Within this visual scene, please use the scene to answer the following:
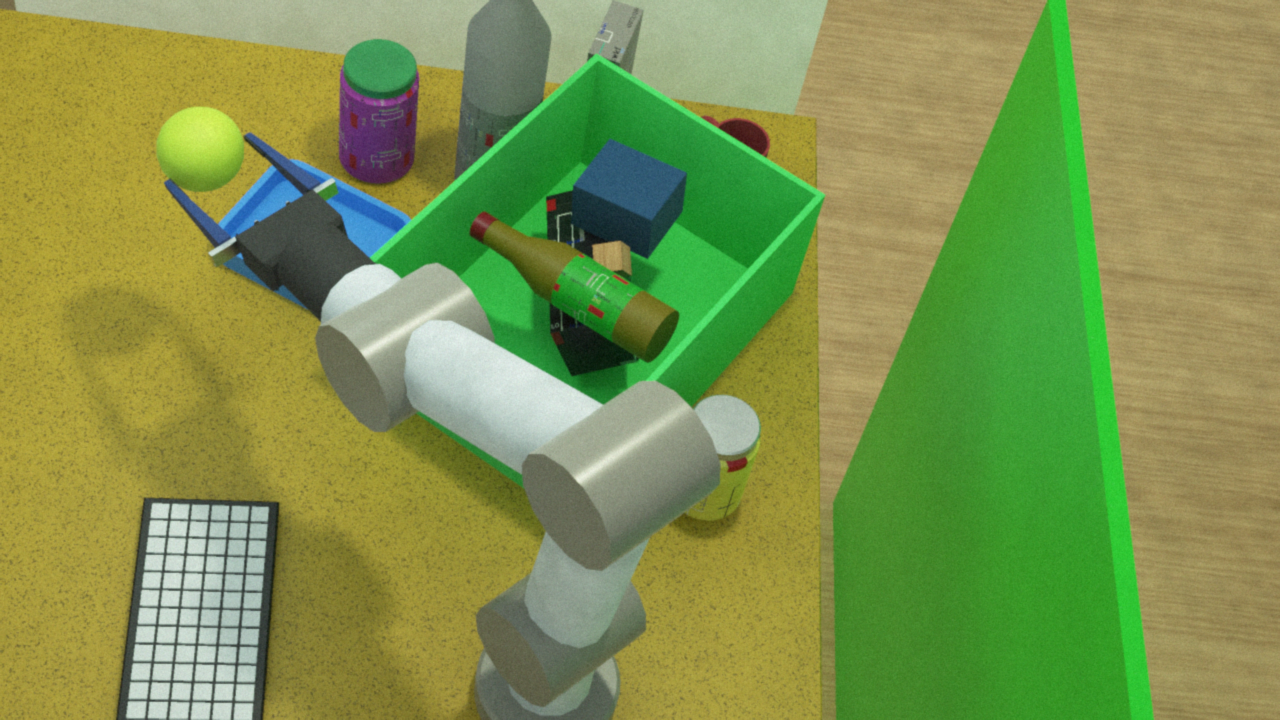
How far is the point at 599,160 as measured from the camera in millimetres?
1966

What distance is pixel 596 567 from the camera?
4.634ft

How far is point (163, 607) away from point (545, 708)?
0.374m

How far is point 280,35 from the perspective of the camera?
8.058ft

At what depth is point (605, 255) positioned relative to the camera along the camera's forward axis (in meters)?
1.919

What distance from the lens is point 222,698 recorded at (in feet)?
5.634

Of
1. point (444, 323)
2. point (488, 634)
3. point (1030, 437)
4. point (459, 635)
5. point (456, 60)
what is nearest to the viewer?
point (444, 323)

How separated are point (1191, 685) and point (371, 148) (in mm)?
1596

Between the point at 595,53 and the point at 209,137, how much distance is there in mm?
489

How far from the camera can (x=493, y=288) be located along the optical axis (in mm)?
2052

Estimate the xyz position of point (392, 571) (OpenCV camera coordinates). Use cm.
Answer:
(-24.2, 20.7, 183.6)

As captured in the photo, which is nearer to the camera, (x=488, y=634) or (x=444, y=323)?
(x=444, y=323)

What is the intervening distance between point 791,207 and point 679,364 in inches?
10.31

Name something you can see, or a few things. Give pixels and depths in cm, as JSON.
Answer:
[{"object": "block", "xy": [614, 257], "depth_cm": 191.5}, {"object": "bottle", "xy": [583, 288], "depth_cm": 186.1}]

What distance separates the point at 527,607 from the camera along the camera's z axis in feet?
5.294

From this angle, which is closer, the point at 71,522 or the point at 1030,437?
the point at 71,522

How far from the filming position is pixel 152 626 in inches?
68.98

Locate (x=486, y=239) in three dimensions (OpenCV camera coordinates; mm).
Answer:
(-156, -123, 1914)
